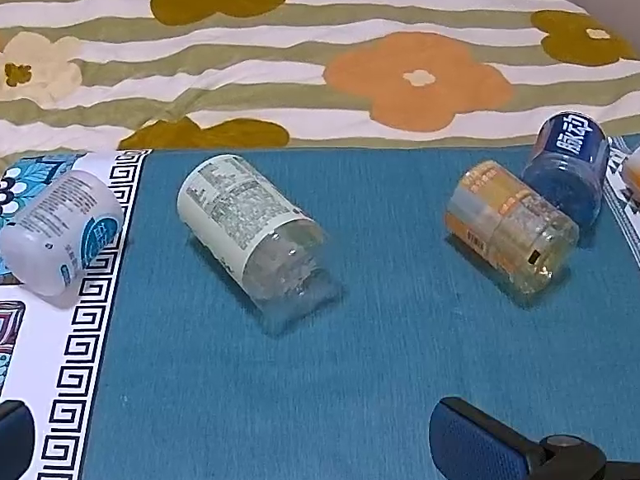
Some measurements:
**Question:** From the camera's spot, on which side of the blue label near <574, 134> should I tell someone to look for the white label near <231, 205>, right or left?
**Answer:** left

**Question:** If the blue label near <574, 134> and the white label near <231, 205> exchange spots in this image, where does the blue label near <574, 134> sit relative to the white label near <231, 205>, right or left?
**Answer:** left

